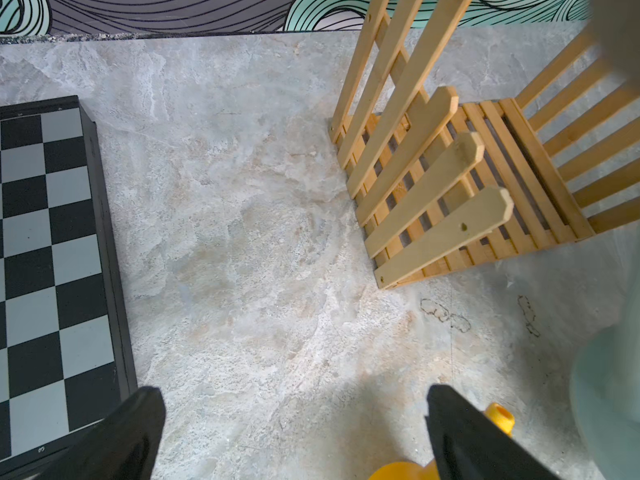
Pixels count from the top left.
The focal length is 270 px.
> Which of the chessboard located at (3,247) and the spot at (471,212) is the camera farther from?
The chessboard located at (3,247)
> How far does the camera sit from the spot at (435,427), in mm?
94 mm
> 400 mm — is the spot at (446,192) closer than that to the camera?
Yep
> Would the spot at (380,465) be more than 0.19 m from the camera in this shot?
Yep
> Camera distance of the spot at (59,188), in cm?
23.7 cm
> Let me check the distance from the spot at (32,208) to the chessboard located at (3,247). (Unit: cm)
3.8 cm
